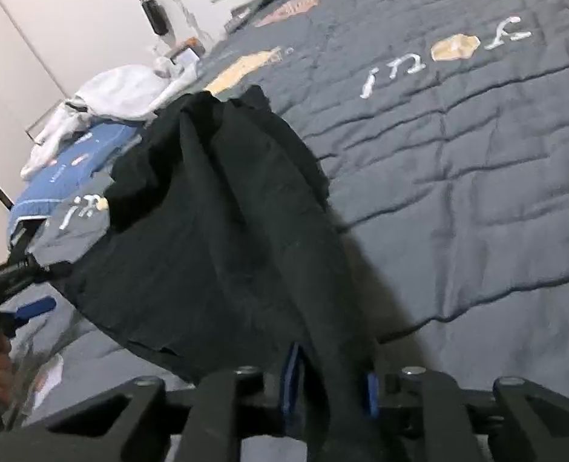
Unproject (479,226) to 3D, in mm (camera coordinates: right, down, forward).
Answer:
(107, -3, 232)

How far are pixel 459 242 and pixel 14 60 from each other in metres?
2.53

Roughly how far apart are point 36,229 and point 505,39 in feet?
3.50

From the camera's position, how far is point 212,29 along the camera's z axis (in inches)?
72.68

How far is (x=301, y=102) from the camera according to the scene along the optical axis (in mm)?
542

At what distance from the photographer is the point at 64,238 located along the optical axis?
2.222ft

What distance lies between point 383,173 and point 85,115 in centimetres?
105.4

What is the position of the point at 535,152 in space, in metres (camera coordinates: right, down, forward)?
(0.158, -0.052, 0.252)

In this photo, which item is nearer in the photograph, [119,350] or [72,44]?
[119,350]

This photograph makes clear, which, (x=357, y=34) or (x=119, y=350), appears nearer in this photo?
(x=119, y=350)

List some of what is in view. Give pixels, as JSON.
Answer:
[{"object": "black garment", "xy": [238, 224]}]

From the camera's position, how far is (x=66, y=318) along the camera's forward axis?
44.2cm

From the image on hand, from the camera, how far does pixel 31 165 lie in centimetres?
109.2

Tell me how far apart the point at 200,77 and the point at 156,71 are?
222mm

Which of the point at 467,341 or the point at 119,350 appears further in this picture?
the point at 119,350

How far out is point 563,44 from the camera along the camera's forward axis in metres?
0.33

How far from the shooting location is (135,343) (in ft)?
0.95

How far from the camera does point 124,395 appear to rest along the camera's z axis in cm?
8.7
